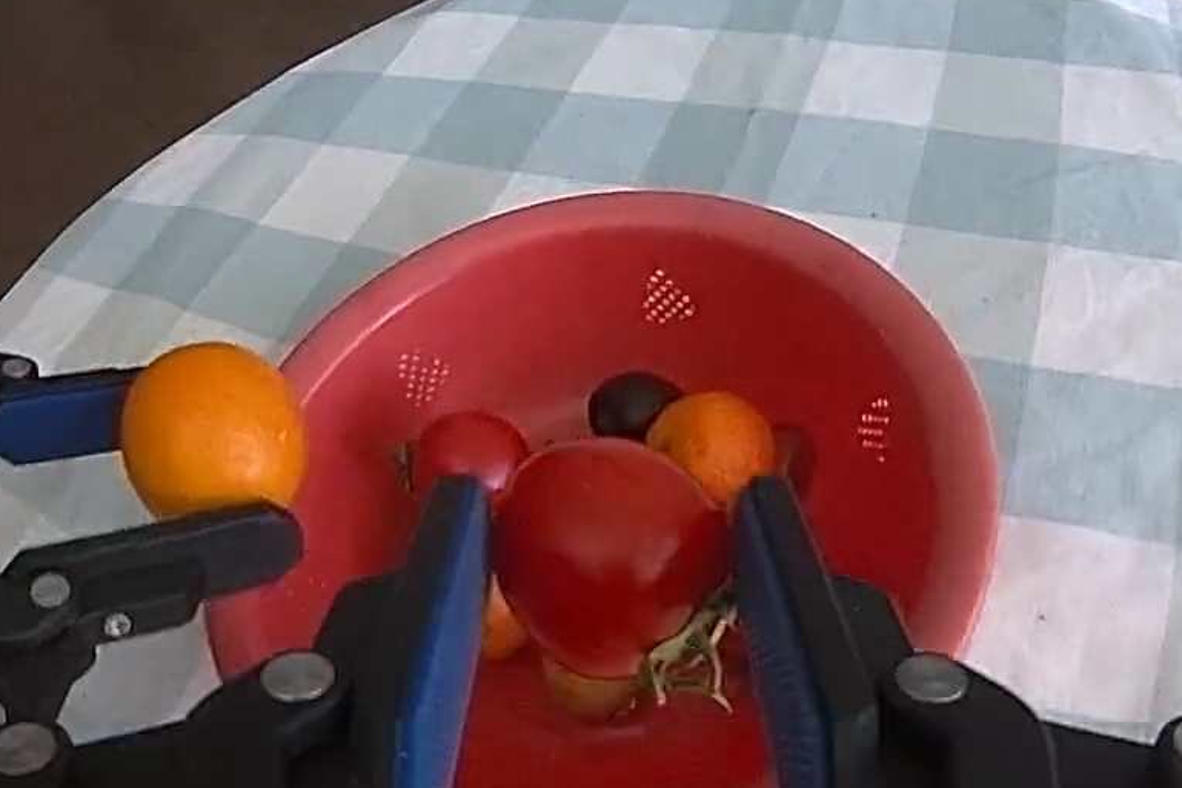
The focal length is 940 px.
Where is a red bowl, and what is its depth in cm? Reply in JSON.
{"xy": [514, 311], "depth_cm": 29.0}
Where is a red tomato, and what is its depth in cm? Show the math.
Position in the image: (607, 546)
Opposite edges: (520, 469), (680, 628)
Apparent size = sqrt((680 - 520)^2 + (628 - 469)^2) = 226 px
Actual size: about 2.9 cm
Depth = focal length * actual size / apparent size = 940 * 2.9 / 226 = 12.1 cm
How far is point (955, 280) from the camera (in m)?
0.30
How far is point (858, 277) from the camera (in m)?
0.24
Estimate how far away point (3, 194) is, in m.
1.55
